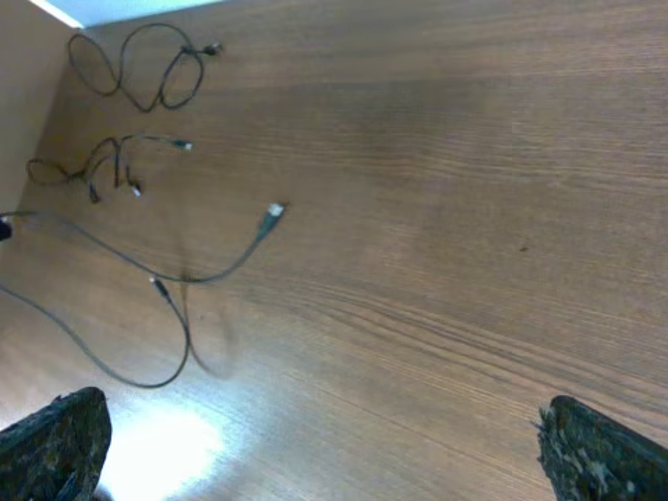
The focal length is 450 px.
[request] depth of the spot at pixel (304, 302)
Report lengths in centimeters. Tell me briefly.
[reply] The range from the camera to the spot at pixel (304, 302) is 49.1 cm.
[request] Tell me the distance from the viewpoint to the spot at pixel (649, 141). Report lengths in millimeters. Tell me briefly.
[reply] From the lens, the spot at pixel (649, 141) is about 361 mm away.
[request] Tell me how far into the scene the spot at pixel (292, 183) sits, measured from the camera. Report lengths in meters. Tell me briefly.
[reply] The spot at pixel (292, 183) is at a depth of 0.537 m.
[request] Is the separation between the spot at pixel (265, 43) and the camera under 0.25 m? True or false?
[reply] false
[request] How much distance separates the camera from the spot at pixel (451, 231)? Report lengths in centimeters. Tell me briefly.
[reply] The distance from the camera to the spot at pixel (451, 231) is 42.5 cm.
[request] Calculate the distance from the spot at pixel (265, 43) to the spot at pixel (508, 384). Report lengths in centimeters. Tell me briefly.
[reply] Straight-line distance, the spot at pixel (265, 43) to the spot at pixel (508, 384): 52.6 cm.
